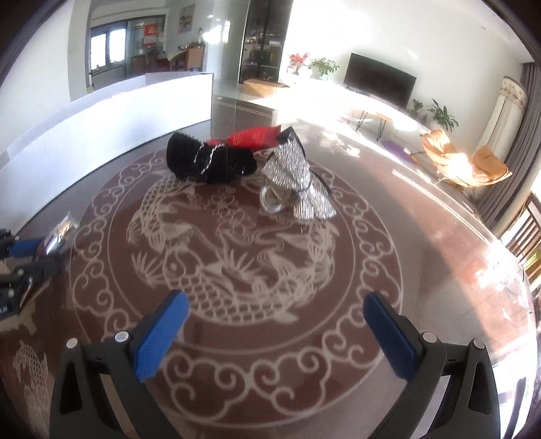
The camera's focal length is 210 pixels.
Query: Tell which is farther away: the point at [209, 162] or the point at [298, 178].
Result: The point at [209, 162].
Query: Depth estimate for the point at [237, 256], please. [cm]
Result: 16.6 cm.
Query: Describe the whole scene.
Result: A brown surface decorated with a pale ornamental pattern fills most of the view, with a few small black, red and silvery items lying near its far side. Gripper fingers with blue pads reach in from the bottom edge. Behind is a bright living space with a screen, potted plants, a tan chair and a window with curtains.
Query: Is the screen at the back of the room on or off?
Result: The screen looks dark, as if it is off.
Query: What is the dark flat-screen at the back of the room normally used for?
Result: Watching programmes or videos
